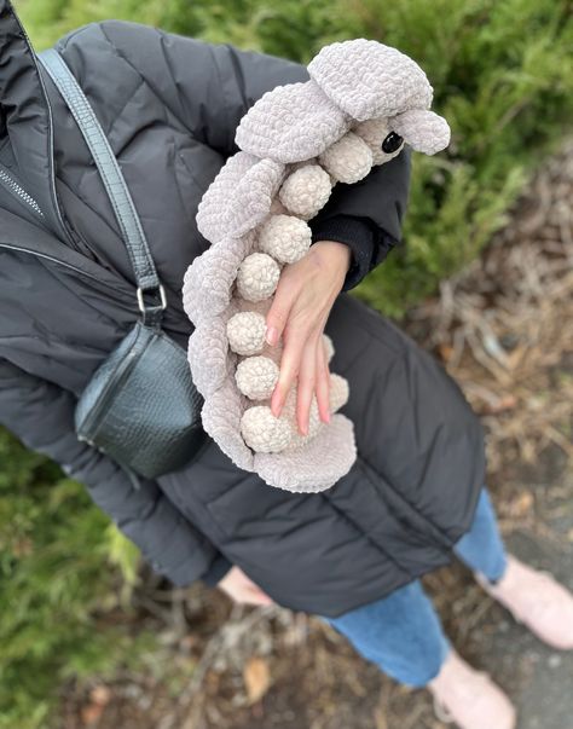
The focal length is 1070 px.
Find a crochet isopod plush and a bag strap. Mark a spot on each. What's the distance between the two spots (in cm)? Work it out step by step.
Crochet isopod plush: at (281, 233), depth: about 96.5 cm
Bag strap: at (111, 184), depth: about 105.1 cm
Gap in the image plane: about 17.7 cm
Depth gap = 105.1 - 96.5 = 8.6 cm
Straight-line distance = sqrt(gap in the image plane^2 + depth gap^2) = sqrt(17.7^2 + 8.6^2) = 19.7 cm
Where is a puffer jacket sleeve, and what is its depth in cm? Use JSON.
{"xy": [229, 98], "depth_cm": 109.8}
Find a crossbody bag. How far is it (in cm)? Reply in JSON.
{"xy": [146, 357], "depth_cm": 108.3}
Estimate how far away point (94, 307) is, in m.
1.082
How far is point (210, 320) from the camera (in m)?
0.960
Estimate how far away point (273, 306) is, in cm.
100.1
